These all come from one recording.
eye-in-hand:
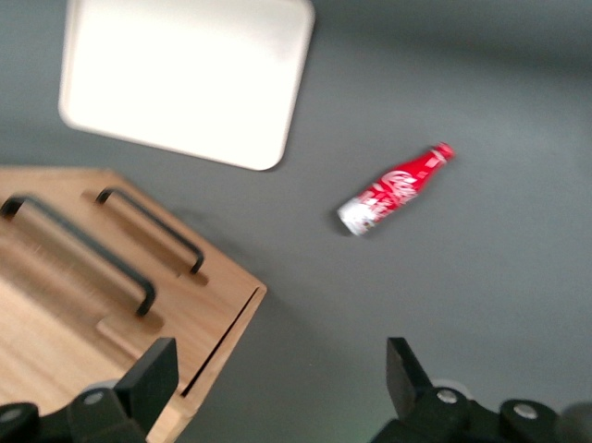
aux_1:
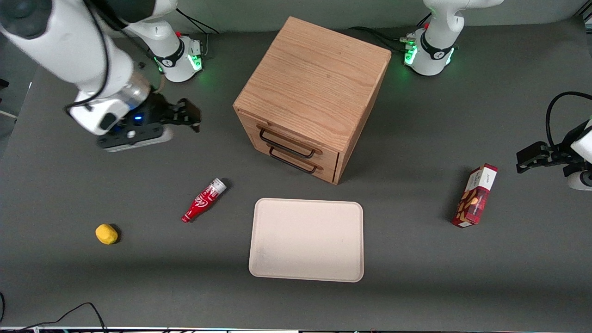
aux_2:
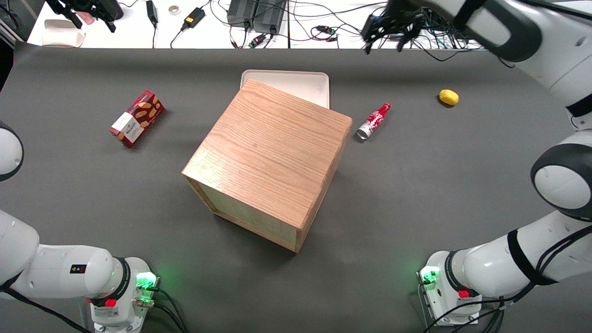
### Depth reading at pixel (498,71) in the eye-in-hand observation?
The depth of pixel (498,71) in the eye-in-hand observation is 0.533 metres.

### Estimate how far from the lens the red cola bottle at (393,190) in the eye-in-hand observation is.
The camera depth at the red cola bottle at (393,190) in the eye-in-hand observation is 0.531 metres.

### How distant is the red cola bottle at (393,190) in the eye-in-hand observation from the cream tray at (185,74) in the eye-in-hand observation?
A string stretched from the cream tray at (185,74) in the eye-in-hand observation to the red cola bottle at (393,190) in the eye-in-hand observation would measure 0.382 metres.

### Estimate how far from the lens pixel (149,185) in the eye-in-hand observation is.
In camera coordinates, pixel (149,185) in the eye-in-hand observation has a depth of 0.615 metres.

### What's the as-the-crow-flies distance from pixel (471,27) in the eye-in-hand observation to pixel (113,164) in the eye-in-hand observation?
In the real scene, pixel (471,27) in the eye-in-hand observation and pixel (113,164) in the eye-in-hand observation are separated by 0.618 metres, point to point.

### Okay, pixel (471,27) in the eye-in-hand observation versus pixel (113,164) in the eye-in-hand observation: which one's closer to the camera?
Measured from the camera, the closer of pixel (471,27) in the eye-in-hand observation and pixel (113,164) in the eye-in-hand observation is pixel (471,27) in the eye-in-hand observation.

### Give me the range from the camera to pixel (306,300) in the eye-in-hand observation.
Pixel (306,300) in the eye-in-hand observation sits 0.620 metres from the camera.

